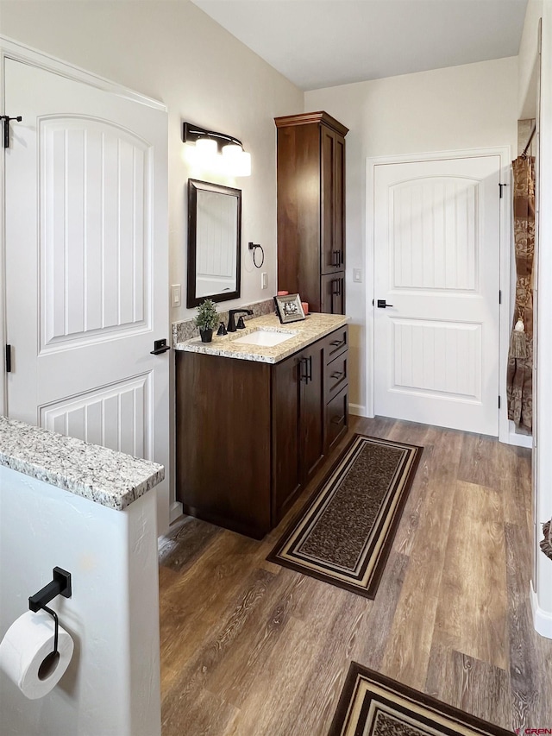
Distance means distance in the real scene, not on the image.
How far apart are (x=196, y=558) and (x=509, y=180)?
3264mm

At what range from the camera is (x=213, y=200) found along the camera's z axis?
2740 millimetres

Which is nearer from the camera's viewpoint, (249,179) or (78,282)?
(78,282)

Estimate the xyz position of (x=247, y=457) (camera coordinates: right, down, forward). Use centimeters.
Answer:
(-15, 46, 241)

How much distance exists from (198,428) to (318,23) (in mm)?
2471

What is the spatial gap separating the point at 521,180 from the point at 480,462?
1897 mm

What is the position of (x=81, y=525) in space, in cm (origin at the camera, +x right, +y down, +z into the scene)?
(-43, 35, 104)

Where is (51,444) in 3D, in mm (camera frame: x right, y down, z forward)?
(-588, 201, 1239)

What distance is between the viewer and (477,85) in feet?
11.2

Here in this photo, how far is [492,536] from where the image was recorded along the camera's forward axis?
243cm

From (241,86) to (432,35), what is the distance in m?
1.25

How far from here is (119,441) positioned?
2127mm

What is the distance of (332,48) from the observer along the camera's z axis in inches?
124

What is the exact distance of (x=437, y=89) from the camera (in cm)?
354

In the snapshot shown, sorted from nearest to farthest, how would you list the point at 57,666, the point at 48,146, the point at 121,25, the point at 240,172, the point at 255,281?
the point at 57,666 → the point at 48,146 → the point at 121,25 → the point at 240,172 → the point at 255,281

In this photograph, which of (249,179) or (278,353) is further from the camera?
(249,179)

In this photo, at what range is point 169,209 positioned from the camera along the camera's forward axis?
95.3 inches

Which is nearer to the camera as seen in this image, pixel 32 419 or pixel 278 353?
pixel 32 419

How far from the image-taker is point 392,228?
3859 mm

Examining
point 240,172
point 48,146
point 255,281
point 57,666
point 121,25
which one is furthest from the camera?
point 255,281

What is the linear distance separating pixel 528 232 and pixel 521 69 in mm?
1007

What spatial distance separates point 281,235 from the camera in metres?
3.62

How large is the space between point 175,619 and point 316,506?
3.56 feet
